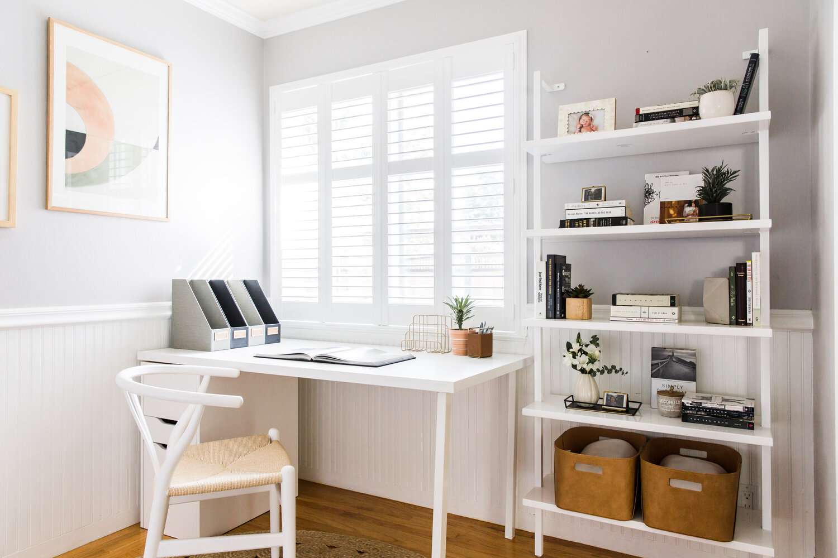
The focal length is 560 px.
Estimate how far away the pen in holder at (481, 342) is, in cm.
224.6
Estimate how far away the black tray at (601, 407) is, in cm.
204.5
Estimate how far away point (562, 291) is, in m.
2.08
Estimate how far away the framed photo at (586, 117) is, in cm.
206.6
